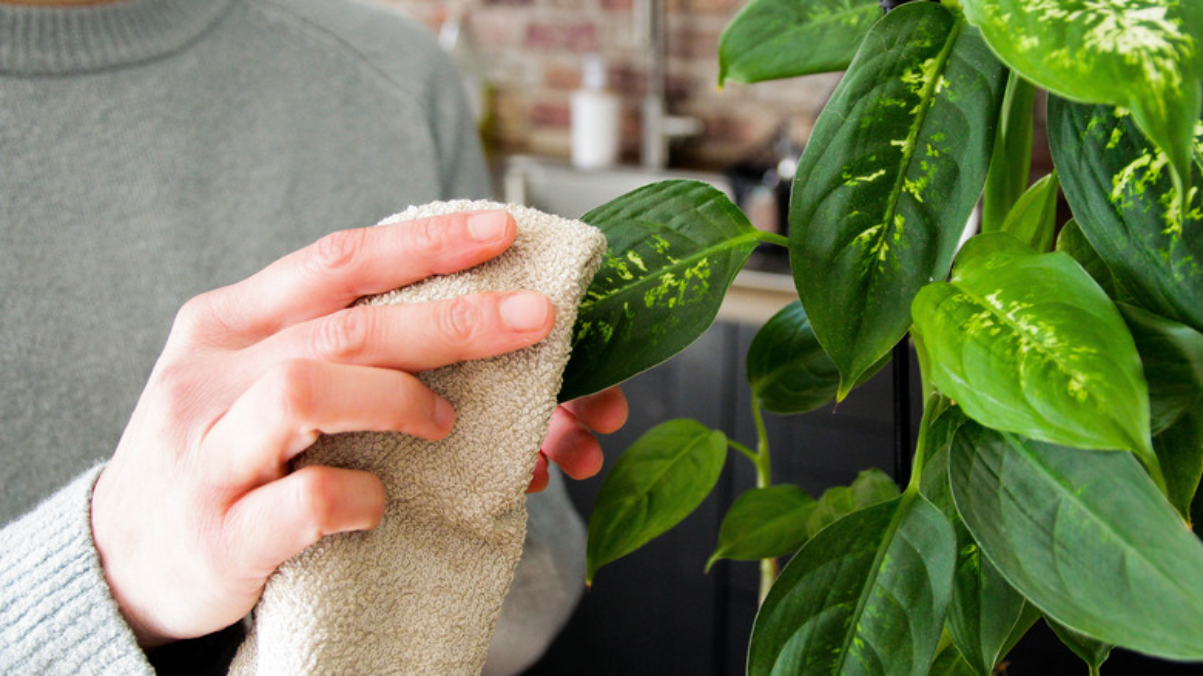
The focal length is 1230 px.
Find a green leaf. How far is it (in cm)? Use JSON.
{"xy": [1035, 348], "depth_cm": 40.2}
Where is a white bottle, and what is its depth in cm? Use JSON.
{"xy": [594, 118], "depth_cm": 177.4}
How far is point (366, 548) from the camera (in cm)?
47.3
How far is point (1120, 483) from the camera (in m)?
0.41
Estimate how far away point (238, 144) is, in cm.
87.8
